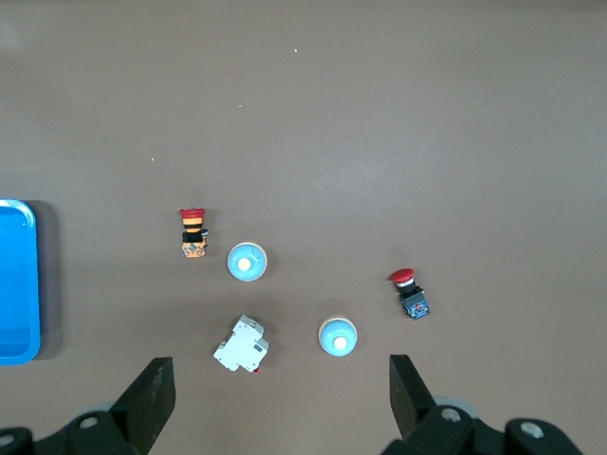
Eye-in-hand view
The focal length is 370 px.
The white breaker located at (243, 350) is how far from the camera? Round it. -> 0.58 meters
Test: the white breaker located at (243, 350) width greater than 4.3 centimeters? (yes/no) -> Yes
